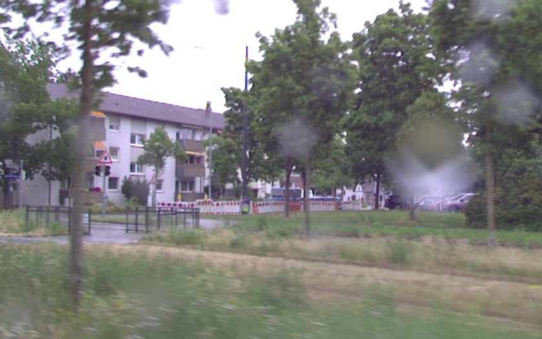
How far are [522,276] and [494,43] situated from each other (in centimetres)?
512

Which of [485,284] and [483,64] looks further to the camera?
[483,64]

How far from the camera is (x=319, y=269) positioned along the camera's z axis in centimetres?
1305

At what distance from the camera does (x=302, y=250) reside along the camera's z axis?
15449 mm

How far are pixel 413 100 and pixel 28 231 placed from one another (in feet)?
56.6

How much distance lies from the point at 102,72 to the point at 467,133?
21.7 metres

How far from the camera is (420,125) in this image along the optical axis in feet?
82.8

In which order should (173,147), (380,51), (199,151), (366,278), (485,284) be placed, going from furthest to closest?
(199,151)
(173,147)
(380,51)
(366,278)
(485,284)

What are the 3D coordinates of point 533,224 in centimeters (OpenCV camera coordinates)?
(1011, 206, 2413)

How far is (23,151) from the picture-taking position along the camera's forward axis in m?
51.2

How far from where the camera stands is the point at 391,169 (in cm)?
5616

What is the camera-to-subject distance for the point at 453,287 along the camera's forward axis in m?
10.4

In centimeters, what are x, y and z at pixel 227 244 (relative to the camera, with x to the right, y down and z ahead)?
(-112, 197, 1748)

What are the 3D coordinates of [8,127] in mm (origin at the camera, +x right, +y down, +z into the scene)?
(-18717, -2960, 48323)

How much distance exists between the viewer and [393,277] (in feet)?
38.3

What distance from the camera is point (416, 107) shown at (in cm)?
2558

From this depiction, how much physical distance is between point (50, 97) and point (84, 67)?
46.1 m

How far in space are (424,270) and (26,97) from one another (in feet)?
139

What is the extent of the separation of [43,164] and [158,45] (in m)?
48.6

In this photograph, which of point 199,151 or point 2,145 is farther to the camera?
point 199,151

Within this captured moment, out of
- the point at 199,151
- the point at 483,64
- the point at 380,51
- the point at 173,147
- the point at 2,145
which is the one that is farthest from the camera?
the point at 199,151

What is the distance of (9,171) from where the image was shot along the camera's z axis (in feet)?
166

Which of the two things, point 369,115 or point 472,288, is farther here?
point 369,115
